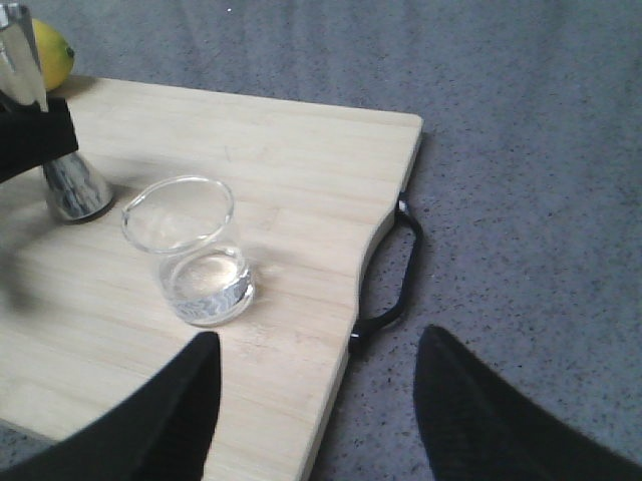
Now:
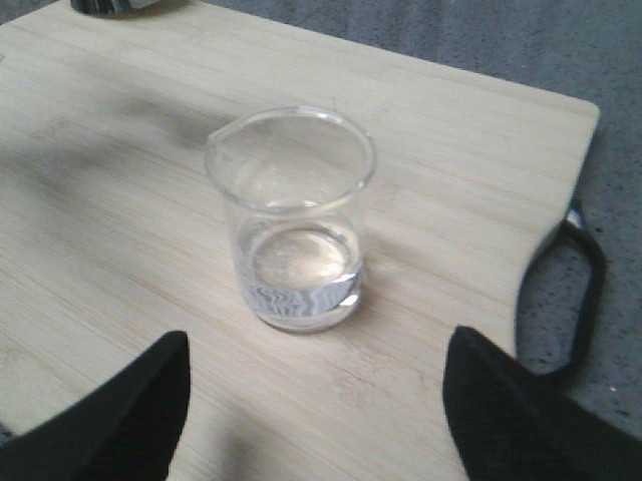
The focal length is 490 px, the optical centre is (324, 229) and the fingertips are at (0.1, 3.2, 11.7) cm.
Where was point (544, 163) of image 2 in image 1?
[380, 170]
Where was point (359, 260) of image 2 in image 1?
[245, 266]
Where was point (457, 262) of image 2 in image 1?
[321, 254]
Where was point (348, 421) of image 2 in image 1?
[252, 372]
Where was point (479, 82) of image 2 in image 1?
[334, 113]
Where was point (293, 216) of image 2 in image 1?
[192, 249]
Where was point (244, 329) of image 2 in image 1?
[177, 332]
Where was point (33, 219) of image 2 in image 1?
[8, 288]
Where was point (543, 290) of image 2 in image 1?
[387, 261]
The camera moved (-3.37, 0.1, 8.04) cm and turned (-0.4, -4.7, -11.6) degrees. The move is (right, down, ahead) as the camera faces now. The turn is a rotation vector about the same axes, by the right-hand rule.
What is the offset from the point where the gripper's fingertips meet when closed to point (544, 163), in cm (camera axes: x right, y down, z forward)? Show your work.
In image 1: (380, 170)
Lens distortion: small
Corrected for the turn = (380, 170) rotated by (0.4, 4.7, 11.6) degrees = (432, 182)
Parallax in x = 432 − 544 = -112 px
Pixels from centre = 432 − 324 = 108 px
Depth = (focal length × move right − pixels from centre × move ahead) ÷ parallax = (490 × (-3.37) − 108 × 8.04) ÷ (-112) = (-1651.3 − 868.32) ÷ (-112) = -2519.62 ÷ (-112) = 22.5 cm
Right of the camera = (x − centre x) × depth ÷ focal length = (544 − 324) × 22.5 ÷ 490 = 10.1 cm
Down from the camera = (y − centre y) × depth ÷ focal length = (163 − 229) × 22.5 ÷ 490 = -3.0 cm
Offset = (right, down, depth) − fingertips = (10.1, -3.0, 22.5) − (0.1, 3.2, 11.7) = (10.0, -6.2, 10.8) cm
Between the fingers? no
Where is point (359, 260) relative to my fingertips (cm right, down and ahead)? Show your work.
In image 1: (245, 266)
Lens distortion: small
Corrected for the turn = (245, 266) rotated by (0.4, 4.7, 11.6) degrees = (280, 250)
Parallax in x = 280 − 359 = -79 px
Pixels from centre = 280 − 324 = -44 px
Depth = (focal length × move right − pixels from centre × move ahead) ÷ parallax = (490 × (-3.37) − (-44) × 8.04) ÷ (-79) = (-1651.3 − (-353.76)) ÷ (-79) = -1297.54 ÷ (-79) = 16.4 cm
Right of the camera = (x − centre x) × depth ÷ focal length = (359 − 324) × 16.4 ÷ 490 = 1.2 cm
Down from the camera = (y − centre y) × depth ÷ focal length = (260 − 229) × 16.4 ÷ 490 = 1.0 cm
Offset = (right, down, depth) − fingertips = (1.2, 1.0, 16.4) − (0.1, 3.2, 11.7) = (1.1, -2.2, 4.7) cm
Between the fingers? no
